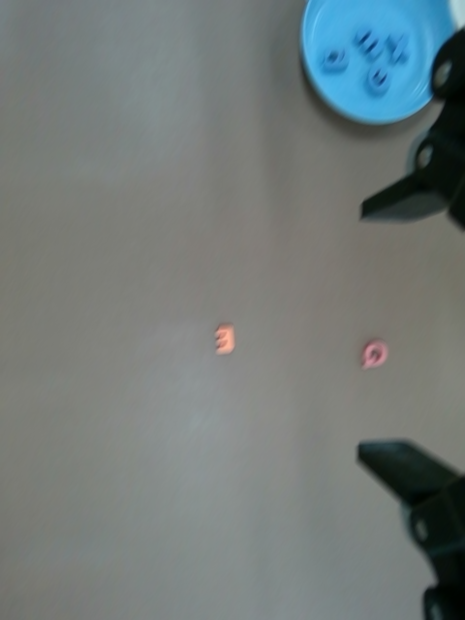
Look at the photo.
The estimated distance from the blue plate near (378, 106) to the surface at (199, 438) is 0.50 m.
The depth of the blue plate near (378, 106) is 0.49 m.
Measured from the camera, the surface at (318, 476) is 0.54 m away.
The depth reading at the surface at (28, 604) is 0.52 m.
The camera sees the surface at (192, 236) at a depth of 0.49 m.
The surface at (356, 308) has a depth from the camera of 0.52 m.
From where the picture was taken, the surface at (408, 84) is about 0.49 m away.
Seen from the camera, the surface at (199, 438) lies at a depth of 0.52 m.
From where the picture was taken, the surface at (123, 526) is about 0.52 m away.
